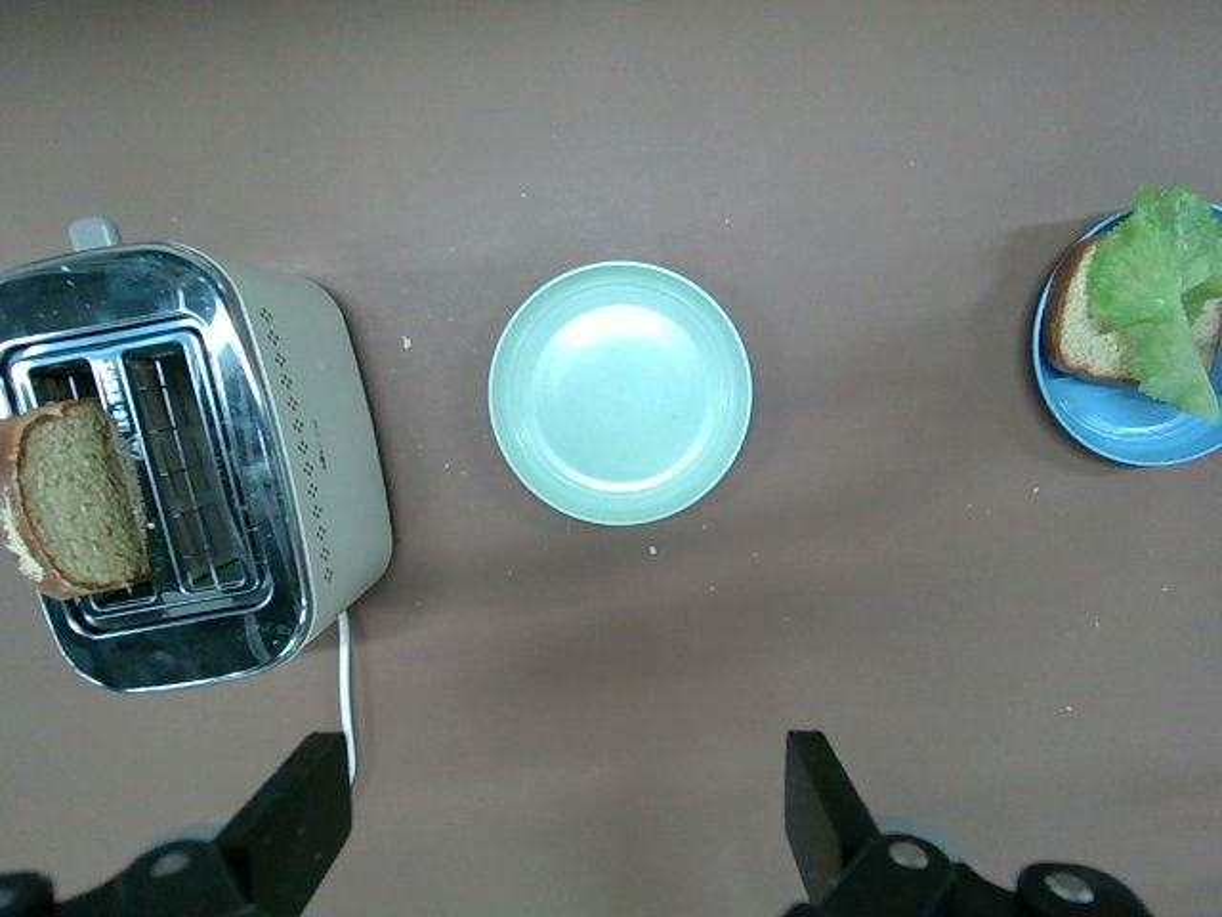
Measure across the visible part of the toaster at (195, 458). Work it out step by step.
Real size ≈ 24.6 cm
Endpoints: (150, 243), (241, 677)
Size in the image = √((241 - 150)² + (677 - 243)²) = 443 px
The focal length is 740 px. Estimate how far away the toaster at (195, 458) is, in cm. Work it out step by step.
Depth = focal length × real size / size in the image = 740 × 24.6 / 443 = 41.1 cm
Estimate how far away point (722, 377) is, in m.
0.567
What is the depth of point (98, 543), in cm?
40.1
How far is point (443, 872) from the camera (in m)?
0.643
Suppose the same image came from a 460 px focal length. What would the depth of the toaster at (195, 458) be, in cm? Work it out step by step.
Depth = focal length × real size / size in the image = 460 × 24.6 / 443 = 25.5 cm
